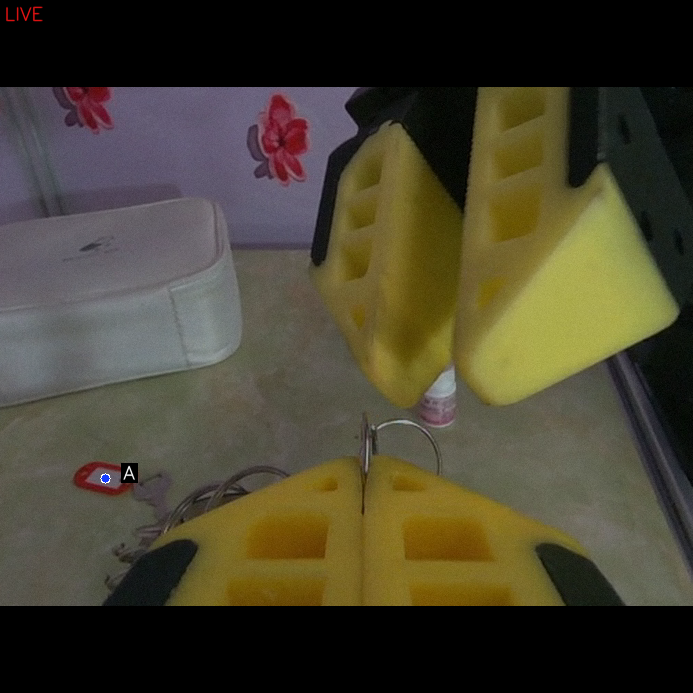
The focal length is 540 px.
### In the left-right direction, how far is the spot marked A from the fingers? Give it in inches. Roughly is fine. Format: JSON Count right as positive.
{"right_in": -7}

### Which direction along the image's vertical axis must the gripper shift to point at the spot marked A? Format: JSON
{"answer": "down"}

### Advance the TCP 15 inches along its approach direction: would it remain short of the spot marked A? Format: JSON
{"answer": false}

